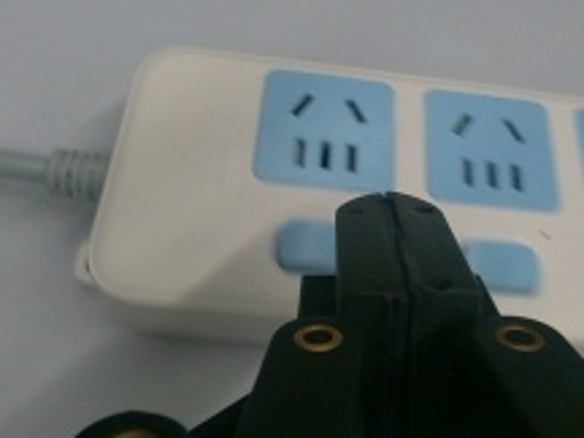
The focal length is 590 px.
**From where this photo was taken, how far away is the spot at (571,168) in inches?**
~5.8 inches

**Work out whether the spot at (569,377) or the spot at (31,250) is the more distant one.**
the spot at (31,250)

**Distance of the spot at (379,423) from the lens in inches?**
~3.2 inches

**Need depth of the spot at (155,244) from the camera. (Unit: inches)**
~5.2 inches

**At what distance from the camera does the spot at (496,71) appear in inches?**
~7.9 inches

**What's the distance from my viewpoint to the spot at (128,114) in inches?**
~5.8 inches

